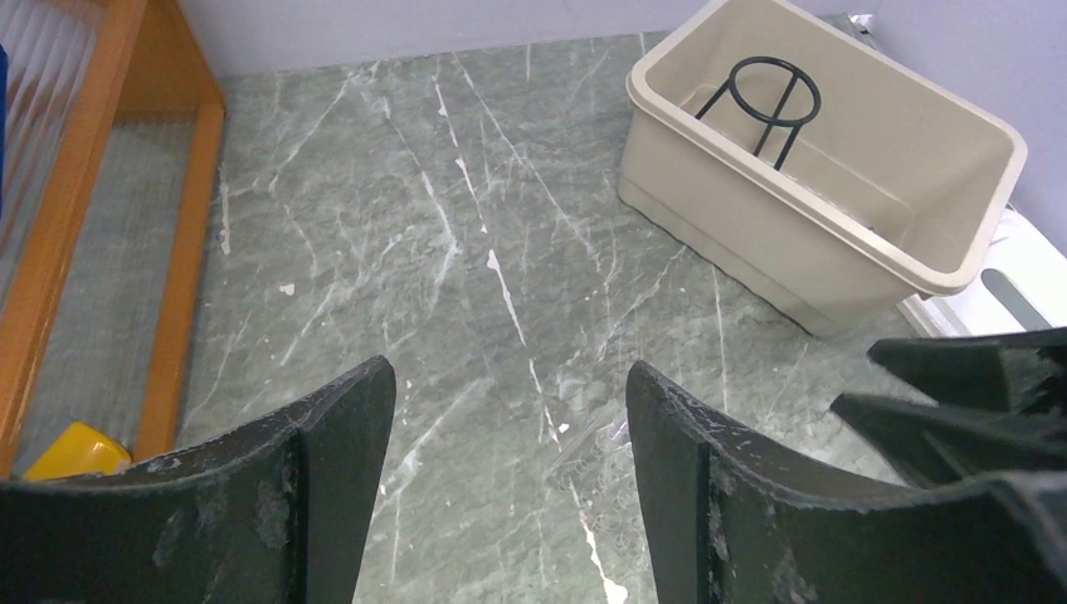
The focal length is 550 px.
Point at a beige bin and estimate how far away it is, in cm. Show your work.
Pixel: (857, 229)
Edges: (630, 74), (978, 266)
Apparent span = sqrt((978 - 630)^2 + (266 - 74)^2) = 397 px
Actual span ≈ 28.5 cm
Distance = focal length * actual span / apparent span = 550 * 28.5 / 397 = 39.5 cm
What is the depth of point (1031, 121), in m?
0.63
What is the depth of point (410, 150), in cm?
54.8
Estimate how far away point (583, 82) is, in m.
0.63
